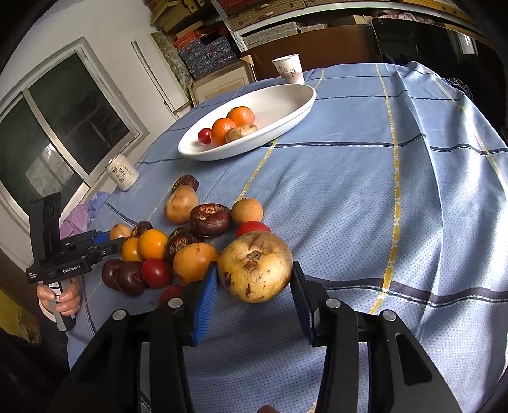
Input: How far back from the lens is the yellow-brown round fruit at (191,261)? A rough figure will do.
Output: ~5 in
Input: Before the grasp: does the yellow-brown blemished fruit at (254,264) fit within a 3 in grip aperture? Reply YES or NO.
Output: YES
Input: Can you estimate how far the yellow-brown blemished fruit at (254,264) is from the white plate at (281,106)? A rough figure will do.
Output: ~13 in
